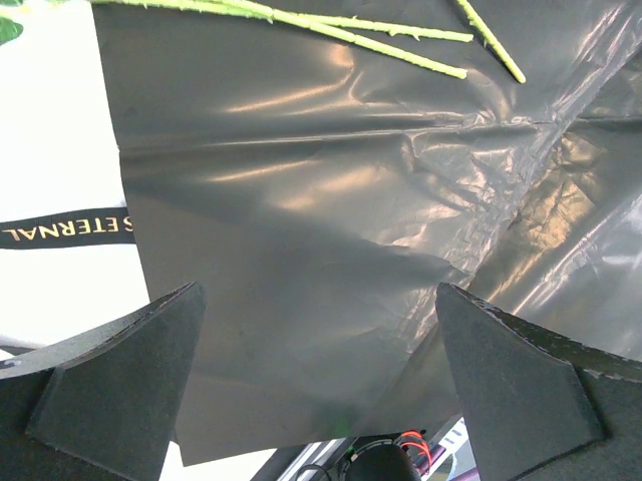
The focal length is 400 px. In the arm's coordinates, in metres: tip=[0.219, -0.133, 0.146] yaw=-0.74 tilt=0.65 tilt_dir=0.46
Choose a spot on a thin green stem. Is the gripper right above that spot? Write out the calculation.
Thin green stem: pixel (475, 20)
Where the gripper would land: (271, 221)
Error right in the picture ≈ 0.141 m
Error up in the picture ≈ 0.130 m
Picture right, in the arm's axes = (cos(yaw), sin(yaw)) = (cos(-0.74), sin(-0.74)) = (0.738, -0.674)
Picture up, in the arm's axes = (-sin(yaw), cos(yaw)) = (0.674, 0.738)
Move = error right × picture right + error up × picture up = 0.141 × (0.738, -0.674) + 0.130 × (0.674, 0.738) = (0.192, 0.001) m
New position = tip + move = (0.219, -0.133) + (0.192, 0.001) = (0.411, -0.132) m
Length of the move = √(0.192² + 0.001²) = 0.192 m
Lined up (within 0.02 m)? 0.192 ≥ 0.02, so no
